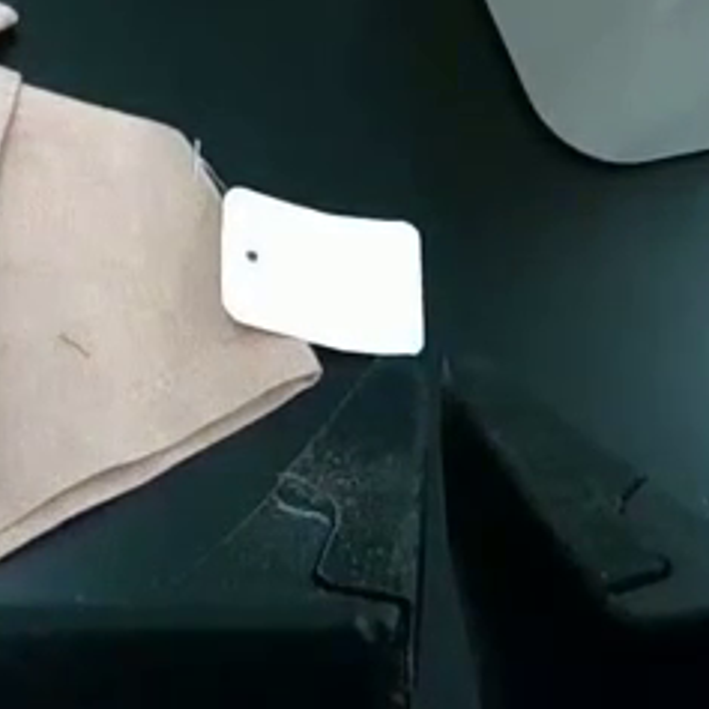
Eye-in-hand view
Please, the length of the white tag at <318, 270>?
a. 82 millimeters b. 48 millimeters
b

At what distance from the camera does the white tag at <318, 270> appear?
a. 108 millimeters b. 223 millimeters
b

